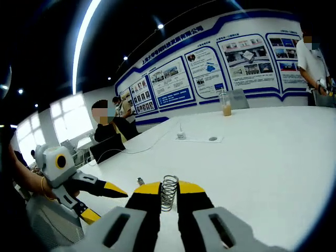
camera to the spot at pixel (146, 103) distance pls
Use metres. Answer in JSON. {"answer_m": 3.40}
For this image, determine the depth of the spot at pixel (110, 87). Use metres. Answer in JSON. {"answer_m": 4.36}
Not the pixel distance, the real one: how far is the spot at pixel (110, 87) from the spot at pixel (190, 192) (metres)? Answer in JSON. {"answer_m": 5.51}
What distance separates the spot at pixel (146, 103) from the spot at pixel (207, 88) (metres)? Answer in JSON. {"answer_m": 2.02}
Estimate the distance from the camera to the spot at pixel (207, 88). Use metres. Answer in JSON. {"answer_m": 2.04}
